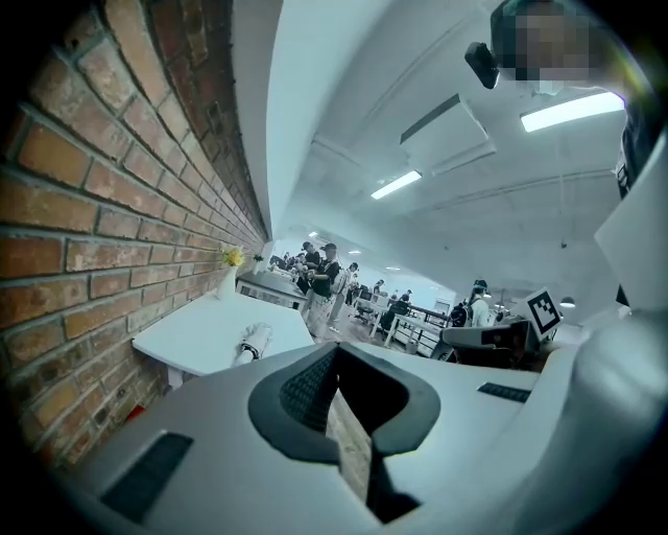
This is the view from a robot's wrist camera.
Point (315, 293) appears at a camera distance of 2.2 m.
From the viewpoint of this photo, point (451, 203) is 2.6 m away.
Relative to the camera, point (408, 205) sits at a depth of 3.2 m.
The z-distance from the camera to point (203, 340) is 0.4 m.
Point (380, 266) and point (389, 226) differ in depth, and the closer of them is point (389, 226).
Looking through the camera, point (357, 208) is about 3.6 m away.
